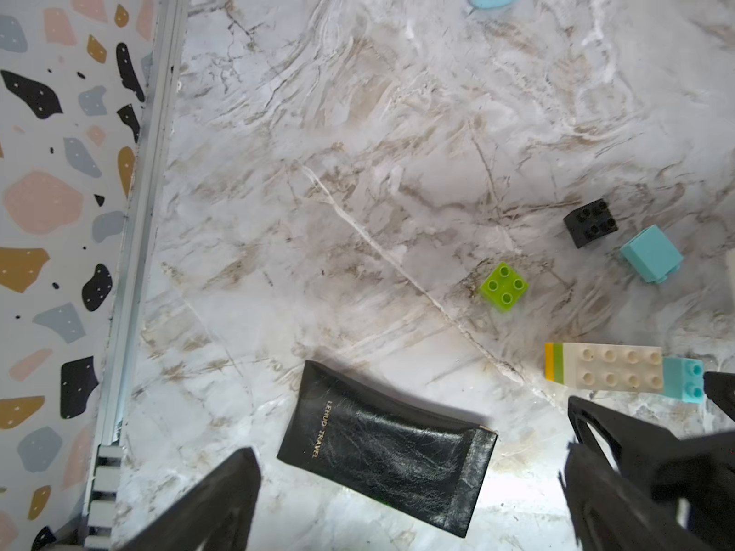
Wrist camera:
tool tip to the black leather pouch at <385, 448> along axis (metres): 0.113
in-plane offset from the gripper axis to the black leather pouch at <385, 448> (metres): 0.021 left, 0.144 down
